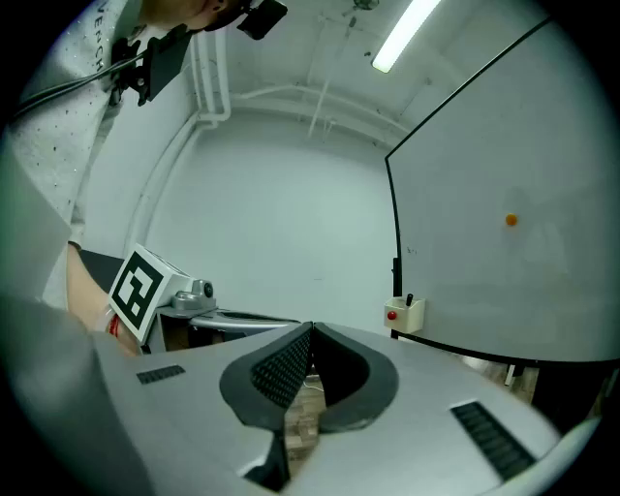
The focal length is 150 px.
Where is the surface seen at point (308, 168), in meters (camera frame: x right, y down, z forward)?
(-0.034, -1.099, 1.875)

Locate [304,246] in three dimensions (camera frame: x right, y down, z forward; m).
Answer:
(-0.072, -0.013, 1.669)

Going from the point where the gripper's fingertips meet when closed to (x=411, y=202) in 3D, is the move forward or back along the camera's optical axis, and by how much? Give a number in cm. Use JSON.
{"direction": "forward", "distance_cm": 47.8}

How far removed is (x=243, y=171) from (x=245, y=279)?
1.324m

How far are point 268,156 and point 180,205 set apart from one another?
1.296 m

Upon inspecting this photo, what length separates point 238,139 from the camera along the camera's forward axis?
67.25 inches

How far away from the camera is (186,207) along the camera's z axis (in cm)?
140.8

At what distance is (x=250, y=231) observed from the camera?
1554 mm

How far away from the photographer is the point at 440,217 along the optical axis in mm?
444

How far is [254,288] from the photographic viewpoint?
1.468 meters

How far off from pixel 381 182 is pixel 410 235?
6.745 ft

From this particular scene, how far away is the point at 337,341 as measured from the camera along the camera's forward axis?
0.244 feet

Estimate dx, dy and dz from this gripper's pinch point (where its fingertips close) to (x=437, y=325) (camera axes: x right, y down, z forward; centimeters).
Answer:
(46.1, 22.5, 28.6)

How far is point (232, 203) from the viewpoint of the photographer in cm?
155.5

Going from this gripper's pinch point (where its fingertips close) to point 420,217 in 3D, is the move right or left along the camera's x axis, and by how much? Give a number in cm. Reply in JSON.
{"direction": "right", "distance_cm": 47.2}

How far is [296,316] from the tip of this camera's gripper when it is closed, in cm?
158.9

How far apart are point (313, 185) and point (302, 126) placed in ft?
3.968

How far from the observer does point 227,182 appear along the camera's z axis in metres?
1.577

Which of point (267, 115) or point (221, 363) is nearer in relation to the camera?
point (221, 363)

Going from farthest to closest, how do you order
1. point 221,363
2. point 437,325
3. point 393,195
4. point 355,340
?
point 393,195 → point 437,325 → point 355,340 → point 221,363

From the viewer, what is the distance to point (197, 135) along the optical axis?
155.2 cm

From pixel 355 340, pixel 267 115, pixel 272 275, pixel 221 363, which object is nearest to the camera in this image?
pixel 221 363

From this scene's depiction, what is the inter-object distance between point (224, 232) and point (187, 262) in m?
0.537

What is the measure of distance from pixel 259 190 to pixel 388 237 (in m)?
1.899

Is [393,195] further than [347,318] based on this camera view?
No

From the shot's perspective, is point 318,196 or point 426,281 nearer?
point 426,281

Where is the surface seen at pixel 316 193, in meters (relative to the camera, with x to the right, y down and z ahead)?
(0.069, -0.705, 1.829)
